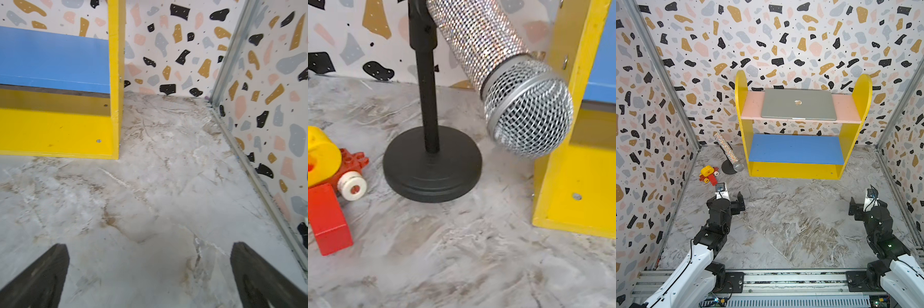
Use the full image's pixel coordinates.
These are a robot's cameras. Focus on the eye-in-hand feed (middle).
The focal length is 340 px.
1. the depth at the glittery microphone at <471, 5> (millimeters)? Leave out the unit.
223
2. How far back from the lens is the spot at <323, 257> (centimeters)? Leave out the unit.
30.2
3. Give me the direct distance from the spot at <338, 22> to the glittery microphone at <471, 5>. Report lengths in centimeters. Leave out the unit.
36.9
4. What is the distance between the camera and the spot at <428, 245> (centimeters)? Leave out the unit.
31.7
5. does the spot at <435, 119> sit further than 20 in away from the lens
no
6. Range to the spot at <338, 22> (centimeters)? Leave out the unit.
53.1
